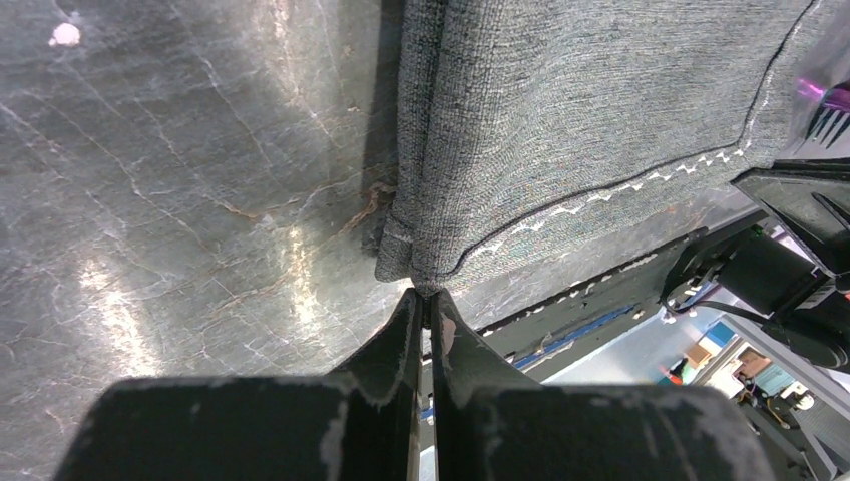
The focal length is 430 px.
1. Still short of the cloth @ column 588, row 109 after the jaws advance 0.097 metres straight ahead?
no
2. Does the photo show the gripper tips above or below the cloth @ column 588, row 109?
In the photo, the gripper tips are below the cloth @ column 588, row 109.
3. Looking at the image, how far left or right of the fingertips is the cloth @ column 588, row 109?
About 61 millimetres right, I think.
